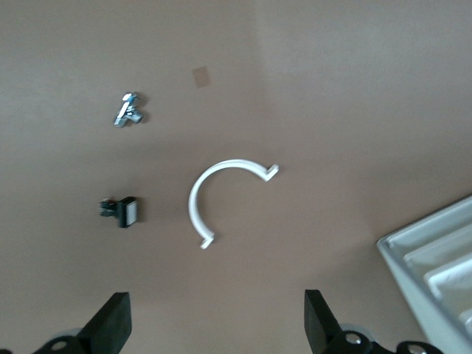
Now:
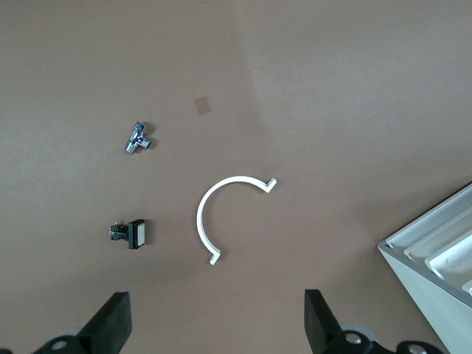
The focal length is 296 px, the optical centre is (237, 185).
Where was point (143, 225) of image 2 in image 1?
[133, 204]
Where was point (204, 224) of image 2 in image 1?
[197, 207]
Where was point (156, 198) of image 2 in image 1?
[148, 176]
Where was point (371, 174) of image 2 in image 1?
[382, 167]
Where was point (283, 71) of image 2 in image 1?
[298, 42]
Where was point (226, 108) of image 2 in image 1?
[229, 82]
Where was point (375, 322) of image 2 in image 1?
[363, 312]
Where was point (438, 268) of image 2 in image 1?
[437, 283]
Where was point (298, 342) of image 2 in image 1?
[284, 325]
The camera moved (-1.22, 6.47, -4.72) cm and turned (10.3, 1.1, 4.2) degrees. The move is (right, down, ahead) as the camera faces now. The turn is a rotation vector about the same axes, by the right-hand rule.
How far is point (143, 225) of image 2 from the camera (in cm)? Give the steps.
Same point in image 1: (133, 204)
Lens distortion: small
With the camera's turn undone = (133, 204) rotated by (-10.3, -1.1, -4.2) degrees = (127, 267)
Parallax in y = 267 - 225 = 42 px
Pixels from centre = 267 - 185 = 82 px
Depth = (focal length * move down - pixels from centre * move ahead) / parallax = (296 * 6.47 - 82 * (-4.72)) / 42 = (1915.12 - (-387.04)) / 42 = 2302.16 / 42 = 54.8 cm
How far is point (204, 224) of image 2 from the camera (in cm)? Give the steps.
Same point in image 1: (197, 207)
Lens distortion: small
With the camera's turn undone = (197, 207) rotated by (-10.3, -1.1, -4.2) degrees = (194, 265)
Parallax in y = 265 - 224 = 41 px
Pixels from centre = 265 - 185 = 80 px
Depth = (focal length * move down - pixels from centre * move ahead) / parallax = (296 * 6.47 - 80 * (-4.72)) / 41 = (1915.12 - (-377.6)) / 41 = 2292.72 / 41 = 55.9 cm
